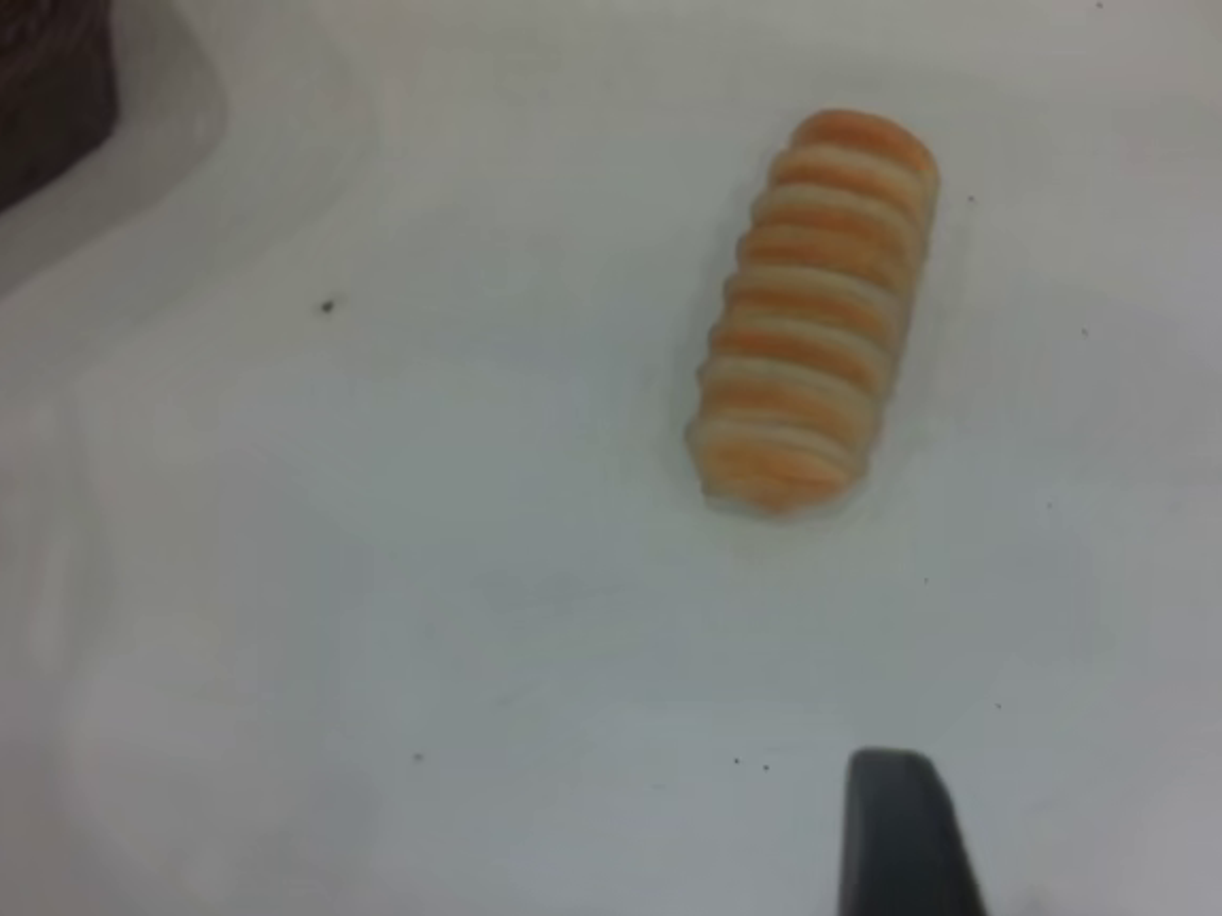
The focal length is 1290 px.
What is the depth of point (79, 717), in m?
0.45
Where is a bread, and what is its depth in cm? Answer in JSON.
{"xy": [815, 309], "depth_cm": 42.5}
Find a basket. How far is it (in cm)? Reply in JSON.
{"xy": [30, 109], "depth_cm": 46.3}
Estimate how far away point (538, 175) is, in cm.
49.9
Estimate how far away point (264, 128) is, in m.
0.52
